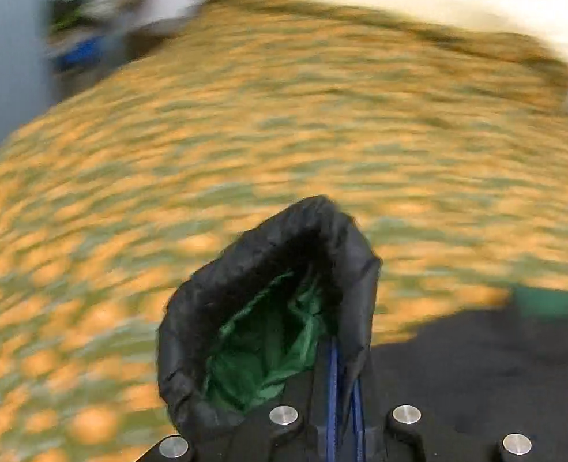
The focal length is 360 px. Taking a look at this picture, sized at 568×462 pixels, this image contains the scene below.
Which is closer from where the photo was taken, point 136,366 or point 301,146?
point 136,366

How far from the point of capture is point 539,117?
109.8cm

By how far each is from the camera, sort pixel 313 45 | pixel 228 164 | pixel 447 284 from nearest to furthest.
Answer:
1. pixel 447 284
2. pixel 228 164
3. pixel 313 45

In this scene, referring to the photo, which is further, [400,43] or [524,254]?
[400,43]

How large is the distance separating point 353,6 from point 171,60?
0.73 meters

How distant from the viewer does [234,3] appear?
4.257 ft

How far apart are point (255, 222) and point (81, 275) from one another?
30.3 centimetres

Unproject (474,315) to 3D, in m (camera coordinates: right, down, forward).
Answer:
(0.275, 0.122, 0.456)

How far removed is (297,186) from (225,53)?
30.70 inches

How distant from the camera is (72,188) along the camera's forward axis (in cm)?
63.2

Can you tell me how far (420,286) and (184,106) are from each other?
29.06 inches

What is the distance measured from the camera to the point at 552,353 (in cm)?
40.8

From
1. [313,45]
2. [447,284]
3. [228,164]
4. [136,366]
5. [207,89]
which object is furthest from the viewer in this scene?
[313,45]

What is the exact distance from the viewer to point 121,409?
0.36 metres

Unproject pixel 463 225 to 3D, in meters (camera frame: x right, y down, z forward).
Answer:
(0.352, -0.015, 0.640)

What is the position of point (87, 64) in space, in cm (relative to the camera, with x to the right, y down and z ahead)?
(-100.4, -82.9, 144.5)

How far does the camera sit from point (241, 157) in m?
0.74

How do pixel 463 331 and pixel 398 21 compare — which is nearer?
pixel 463 331

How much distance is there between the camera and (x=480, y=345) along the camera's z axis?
42.3 cm

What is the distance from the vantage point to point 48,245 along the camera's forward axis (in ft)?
1.73

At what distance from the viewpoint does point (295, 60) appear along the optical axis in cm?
112.7

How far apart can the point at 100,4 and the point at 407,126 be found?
1592mm

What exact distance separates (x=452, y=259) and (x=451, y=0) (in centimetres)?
121.1
